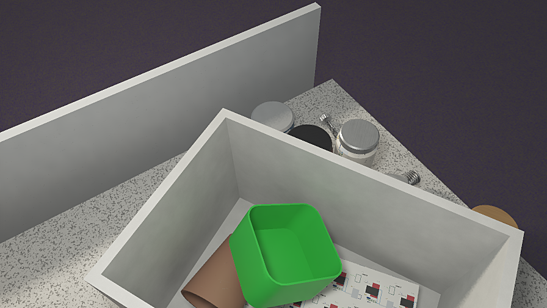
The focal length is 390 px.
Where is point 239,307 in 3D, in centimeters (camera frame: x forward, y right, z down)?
(50.2, -4.5, 19.8)

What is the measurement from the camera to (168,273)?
538 mm

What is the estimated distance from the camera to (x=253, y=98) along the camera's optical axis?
87.5 cm

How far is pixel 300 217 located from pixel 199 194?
149 mm

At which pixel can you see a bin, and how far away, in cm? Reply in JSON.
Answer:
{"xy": [284, 253], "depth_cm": 55.0}

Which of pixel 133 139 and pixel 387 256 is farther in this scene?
pixel 133 139

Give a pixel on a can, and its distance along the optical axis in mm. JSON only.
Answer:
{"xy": [275, 116], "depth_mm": 754}

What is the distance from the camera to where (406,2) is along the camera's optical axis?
2.35 meters

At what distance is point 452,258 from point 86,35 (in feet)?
7.56

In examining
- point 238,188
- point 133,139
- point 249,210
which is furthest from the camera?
point 133,139

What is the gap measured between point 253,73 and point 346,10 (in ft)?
5.64

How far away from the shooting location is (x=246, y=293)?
47.7cm

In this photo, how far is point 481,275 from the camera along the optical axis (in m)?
0.44

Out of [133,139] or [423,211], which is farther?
[133,139]

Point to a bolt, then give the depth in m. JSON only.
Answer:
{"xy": [326, 121], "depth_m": 0.769}

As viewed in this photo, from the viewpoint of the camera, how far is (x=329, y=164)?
0.47m

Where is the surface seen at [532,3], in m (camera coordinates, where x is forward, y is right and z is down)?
(2.328, 1.557, -0.904)

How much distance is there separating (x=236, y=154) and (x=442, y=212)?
28.8 centimetres

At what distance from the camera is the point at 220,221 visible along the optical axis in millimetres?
647

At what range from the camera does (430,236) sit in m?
0.48

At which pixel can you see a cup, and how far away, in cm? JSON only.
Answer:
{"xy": [216, 282], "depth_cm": 49.5}
